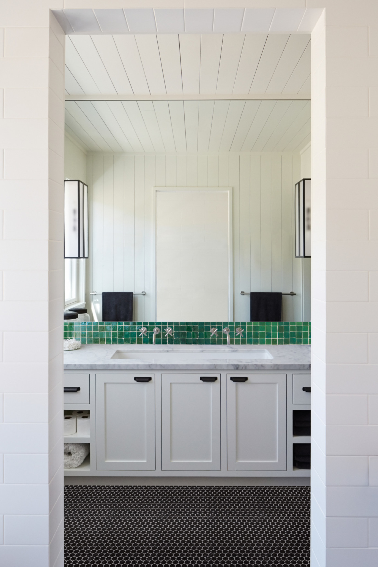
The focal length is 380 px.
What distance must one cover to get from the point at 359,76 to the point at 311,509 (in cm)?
141

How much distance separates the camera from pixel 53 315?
4.01 ft

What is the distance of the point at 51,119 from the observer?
1200mm

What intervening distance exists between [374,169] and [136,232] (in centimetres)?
171

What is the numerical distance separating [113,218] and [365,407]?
196 centimetres

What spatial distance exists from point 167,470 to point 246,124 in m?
2.28

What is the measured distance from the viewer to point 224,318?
8.63 feet

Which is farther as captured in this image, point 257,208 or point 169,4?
point 257,208

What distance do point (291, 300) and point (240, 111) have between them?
4.22 ft

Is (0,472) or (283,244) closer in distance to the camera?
(0,472)

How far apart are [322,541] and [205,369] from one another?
4.00 feet

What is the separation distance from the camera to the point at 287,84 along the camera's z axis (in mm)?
2288

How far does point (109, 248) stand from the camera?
8.47ft

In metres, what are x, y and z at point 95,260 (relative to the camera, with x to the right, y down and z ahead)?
(-0.64, -0.16, 2.59)

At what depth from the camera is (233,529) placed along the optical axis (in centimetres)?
198

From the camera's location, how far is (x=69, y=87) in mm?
2361

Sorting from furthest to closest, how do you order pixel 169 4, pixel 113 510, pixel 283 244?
pixel 283 244, pixel 113 510, pixel 169 4

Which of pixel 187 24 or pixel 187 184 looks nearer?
pixel 187 24

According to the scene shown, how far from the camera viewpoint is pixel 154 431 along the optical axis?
2.34 metres

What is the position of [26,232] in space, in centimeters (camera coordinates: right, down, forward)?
(-50, -16, 117)

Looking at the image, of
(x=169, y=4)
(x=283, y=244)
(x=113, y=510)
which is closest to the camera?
(x=169, y=4)

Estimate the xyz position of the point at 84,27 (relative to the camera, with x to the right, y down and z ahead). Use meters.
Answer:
(-0.34, -0.84, 1.25)

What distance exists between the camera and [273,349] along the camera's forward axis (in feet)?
8.62
